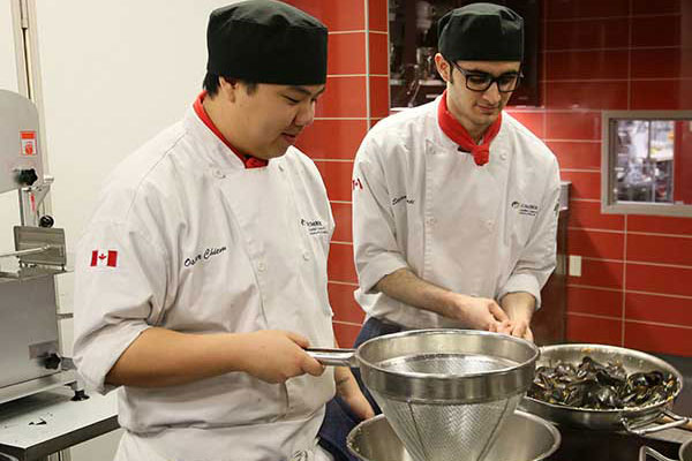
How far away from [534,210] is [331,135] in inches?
65.6

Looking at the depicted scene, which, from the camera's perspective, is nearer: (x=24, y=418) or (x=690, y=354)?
(x=24, y=418)

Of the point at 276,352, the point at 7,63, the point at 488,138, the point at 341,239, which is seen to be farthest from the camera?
the point at 341,239

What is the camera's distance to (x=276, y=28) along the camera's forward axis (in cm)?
150

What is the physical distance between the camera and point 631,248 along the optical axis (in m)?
5.01

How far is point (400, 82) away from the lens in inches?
159

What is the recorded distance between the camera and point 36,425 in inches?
94.5

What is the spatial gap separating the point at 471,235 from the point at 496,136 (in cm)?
30

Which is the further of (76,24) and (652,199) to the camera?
(652,199)

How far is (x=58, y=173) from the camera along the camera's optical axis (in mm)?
3100

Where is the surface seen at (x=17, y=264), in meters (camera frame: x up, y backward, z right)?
(-0.10, -2.53, -0.97)

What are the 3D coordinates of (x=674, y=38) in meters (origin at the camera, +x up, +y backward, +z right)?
(1.07, -4.76, 1.83)

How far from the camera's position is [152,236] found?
58.1 inches

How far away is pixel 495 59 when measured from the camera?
220 cm

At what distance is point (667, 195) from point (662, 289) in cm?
55

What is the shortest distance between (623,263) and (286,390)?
12.6ft

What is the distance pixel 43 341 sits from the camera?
251 cm

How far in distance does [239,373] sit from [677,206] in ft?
12.9

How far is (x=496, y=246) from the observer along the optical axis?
2.43 m

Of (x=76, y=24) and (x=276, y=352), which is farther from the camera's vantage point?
(x=76, y=24)

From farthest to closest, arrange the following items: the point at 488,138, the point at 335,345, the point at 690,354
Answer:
1. the point at 690,354
2. the point at 488,138
3. the point at 335,345

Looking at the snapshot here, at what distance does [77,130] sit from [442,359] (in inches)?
81.3

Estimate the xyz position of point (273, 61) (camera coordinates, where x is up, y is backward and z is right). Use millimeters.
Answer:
(295, -1487, -126)
